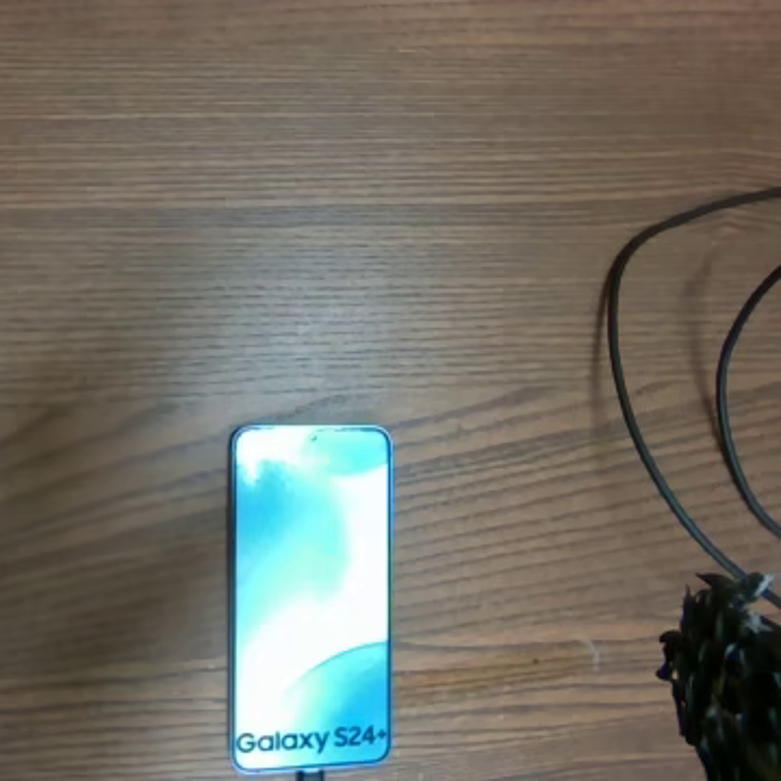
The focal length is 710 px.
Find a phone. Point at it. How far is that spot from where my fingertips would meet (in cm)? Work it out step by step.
Where the fingertips would meet: pixel (290, 642), depth ≈ 9.5 cm
Phone: pixel (311, 469), depth ≈ 32.9 cm
Forward = object depth - fingertip depth = 32.9 - 9.5 = 23.4 cm
Right of the fingertips ≈ 0.7 cm
Down from the fingertips ≈ 0.2 cm
Distance = sqrt(forward^2 + right^2 + down^2) = sqrt(23.4^2 + 0.7^2 + 0.2^2) = 23.4 cm
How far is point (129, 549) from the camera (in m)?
0.323
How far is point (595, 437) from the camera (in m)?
0.362
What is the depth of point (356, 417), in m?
0.343
